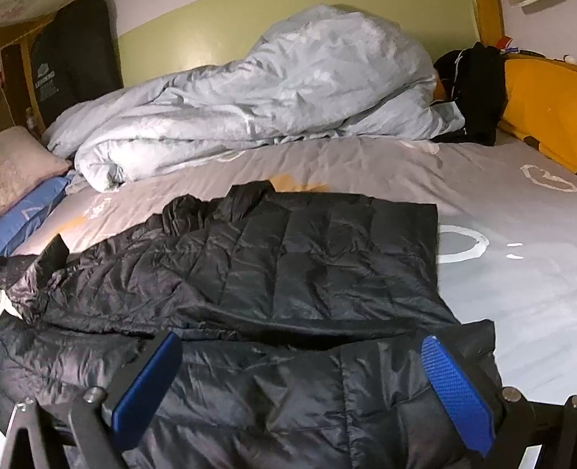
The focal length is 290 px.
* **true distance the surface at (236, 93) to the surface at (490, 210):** 648 millimeters.
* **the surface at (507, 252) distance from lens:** 236 millimeters.
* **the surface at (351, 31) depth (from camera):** 520 millimeters.
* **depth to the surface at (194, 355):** 175 millimeters.
